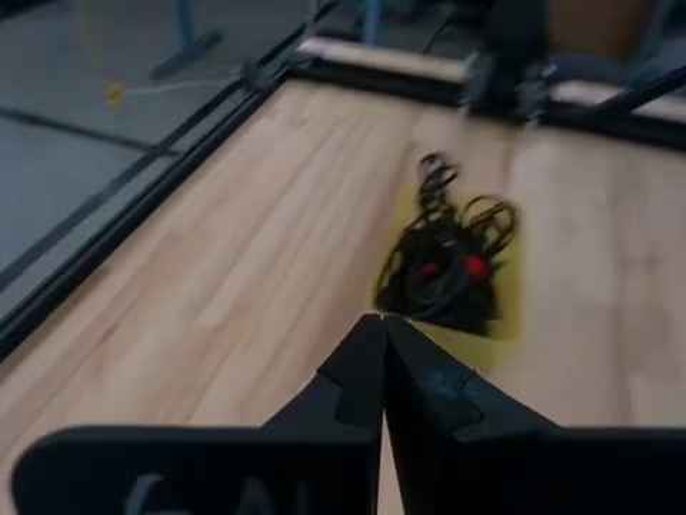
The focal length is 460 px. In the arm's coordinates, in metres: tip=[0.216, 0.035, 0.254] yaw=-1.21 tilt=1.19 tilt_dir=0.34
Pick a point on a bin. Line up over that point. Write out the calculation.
Bin: pixel (510, 306)
Spot straight below the gripper: below the image
Gap right in the image ≈ 0.157 m
Gap up in the image ≈ 0.236 m
Image right, in the arm's axes = (cos(yaw), sin(yaw)) = (cos(-1.21), sin(-1.21)) = (0.353, -0.936)
Image up, in the arm's axes = (-sin(yaw), cos(yaw)) = (0.936, 0.353)
Move = gap right · image right + gap up · image up = 0.157 · (0.353, -0.936) + 0.236 · (0.936, 0.353) = (0.276, -0.064) m
New position = tip + move = (0.216, 0.035) + (0.276, -0.064) = (0.492, -0.029) m
Distance to move = √(0.276² + (-0.064)²) = 0.283 m
Lined up to begin with (within 0.02 m)? 0.283 ≥ 0.02, so no
